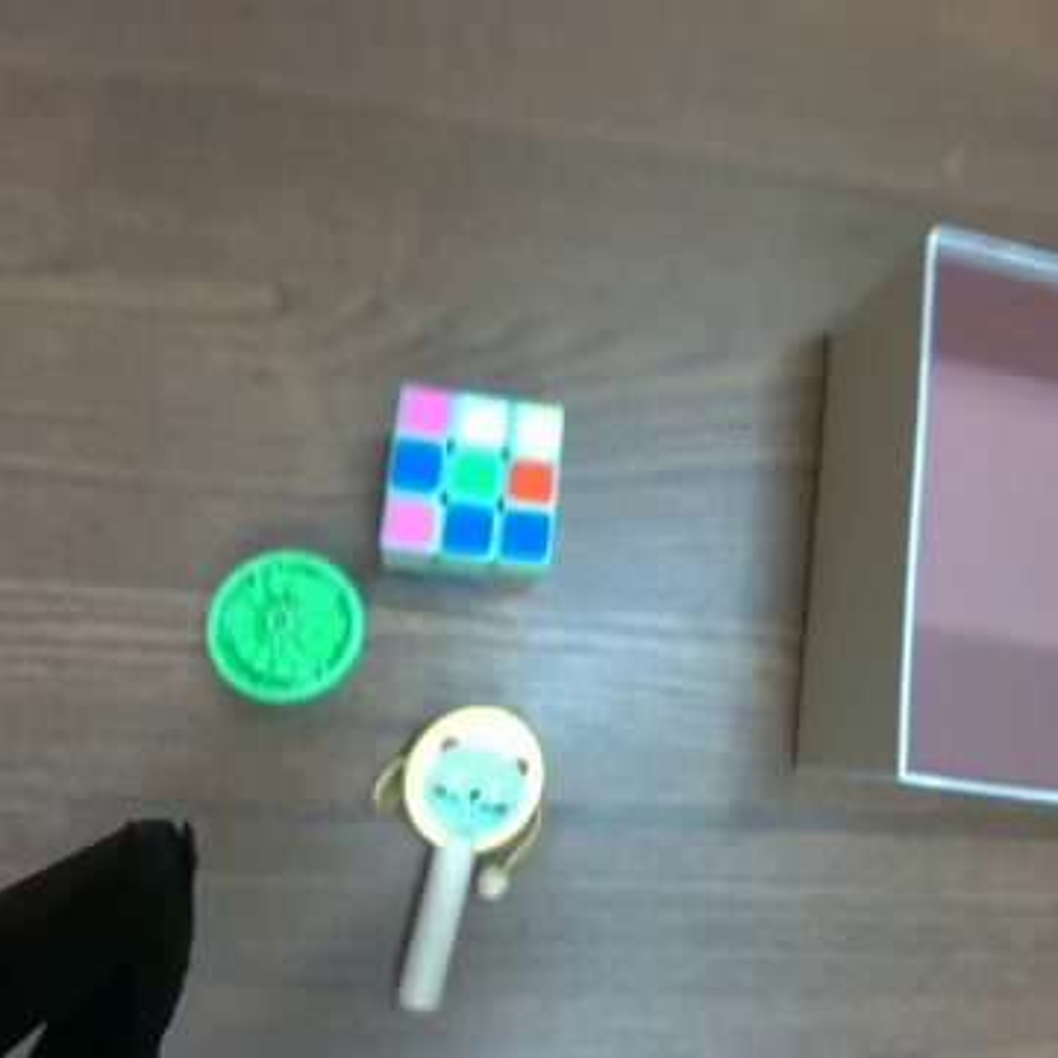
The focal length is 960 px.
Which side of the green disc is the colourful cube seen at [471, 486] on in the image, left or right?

Right.

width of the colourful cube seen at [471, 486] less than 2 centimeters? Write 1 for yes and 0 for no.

0

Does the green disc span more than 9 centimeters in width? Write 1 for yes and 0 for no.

0

